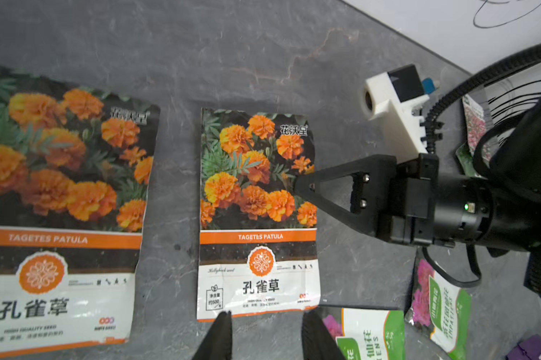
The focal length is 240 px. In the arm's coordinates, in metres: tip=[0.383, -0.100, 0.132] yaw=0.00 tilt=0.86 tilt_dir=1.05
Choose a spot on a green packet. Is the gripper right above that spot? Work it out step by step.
Green packet: at (367, 332)
Going straight down, the gripper lands at: (189, 280)
Gap right in the picture ≈ 0.208 m
Gap up in the picture ≈ -0.067 m
Picture right, in the arm's axes = (cos(yaw), sin(yaw)) = (cos(0.00), sin(0.00)) = (1.000, 0.000)
Picture up, in the arm's axes = (-sin(yaw), cos(yaw)) = (0.000, 1.000)
Move = gap right × picture right + gap up × picture up = 0.208 × (1.000, 0.000) + (-0.067) × (0.000, 1.000) = (0.208, -0.067) m
Target = tip + move = (0.383, -0.100) + (0.208, -0.067) = (0.591, -0.167) m
Length of the move = √(0.208² + (-0.067)²) = 0.219 m
Lined up (within 0.02 m)? 0.219 ≥ 0.02, so no
